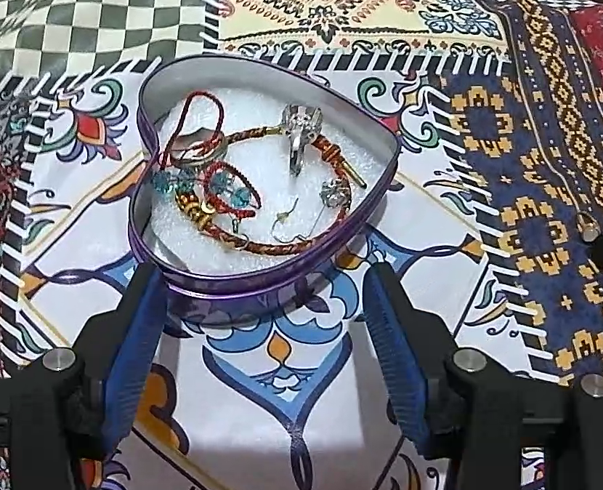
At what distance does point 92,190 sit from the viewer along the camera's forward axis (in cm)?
16.4

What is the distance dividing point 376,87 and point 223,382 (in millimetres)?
156

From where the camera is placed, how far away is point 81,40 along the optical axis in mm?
191

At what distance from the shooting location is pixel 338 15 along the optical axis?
0.210 meters

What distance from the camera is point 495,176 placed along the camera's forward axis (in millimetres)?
205

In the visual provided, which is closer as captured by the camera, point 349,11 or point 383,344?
point 383,344

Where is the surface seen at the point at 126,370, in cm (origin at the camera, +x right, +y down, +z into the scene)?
(-3.5, 2.7, 8.5)

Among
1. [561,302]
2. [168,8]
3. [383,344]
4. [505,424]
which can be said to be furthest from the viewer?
[168,8]

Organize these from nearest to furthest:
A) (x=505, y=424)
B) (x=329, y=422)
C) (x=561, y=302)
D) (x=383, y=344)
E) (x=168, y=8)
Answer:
(x=505, y=424), (x=383, y=344), (x=329, y=422), (x=561, y=302), (x=168, y=8)

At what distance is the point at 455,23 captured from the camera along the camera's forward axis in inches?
8.72

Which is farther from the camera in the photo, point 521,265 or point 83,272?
point 521,265

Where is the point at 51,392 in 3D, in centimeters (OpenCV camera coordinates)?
(-4.3, 2.8, 6.8)

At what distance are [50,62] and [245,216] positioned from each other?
0.456 ft

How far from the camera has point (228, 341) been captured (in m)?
0.144

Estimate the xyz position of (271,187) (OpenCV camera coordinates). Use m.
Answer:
(-0.010, -0.020, 0.153)

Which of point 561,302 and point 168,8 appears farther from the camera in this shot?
point 168,8

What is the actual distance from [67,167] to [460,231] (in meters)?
0.168

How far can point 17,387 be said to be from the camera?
67 mm

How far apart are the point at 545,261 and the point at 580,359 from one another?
0.159ft

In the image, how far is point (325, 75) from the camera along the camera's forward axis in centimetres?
20.6

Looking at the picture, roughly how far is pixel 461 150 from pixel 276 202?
110 millimetres

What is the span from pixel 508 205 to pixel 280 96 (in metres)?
0.116

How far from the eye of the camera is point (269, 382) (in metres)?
0.136
